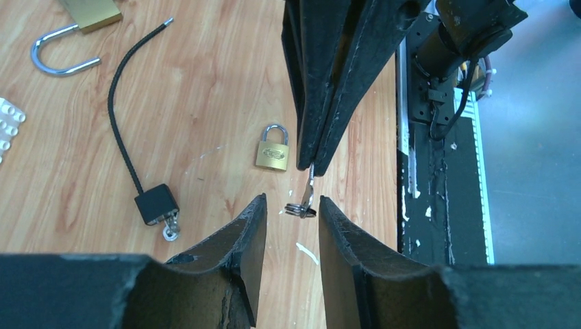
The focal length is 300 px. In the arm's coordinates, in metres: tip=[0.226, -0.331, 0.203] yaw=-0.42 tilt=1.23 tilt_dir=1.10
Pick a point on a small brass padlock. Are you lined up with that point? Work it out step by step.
Small brass padlock: at (273, 152)
Spot straight below the gripper: (265, 239)
Gap right in the image ~ 0.004 m
Gap up in the image ~ 0.099 m
Image right, in the arm's axes = (cos(yaw), sin(yaw)) = (cos(-0.42), sin(-0.42)) = (0.913, -0.408)
Image up, in the arm's axes = (-sin(yaw), cos(yaw)) = (0.408, 0.913)
Move = gap right * image right + gap up * image up = 0.004 * (0.913, -0.408) + 0.099 * (0.408, 0.913) = (0.044, 0.089) m
Goal = tip + move = (0.226, -0.331) + (0.044, 0.089) = (0.270, -0.242) m
Length of the move = sqrt(0.044**2 + 0.089**2) = 0.099 m
Lined up (within 0.02 m)? 0.099 >= 0.02, so no
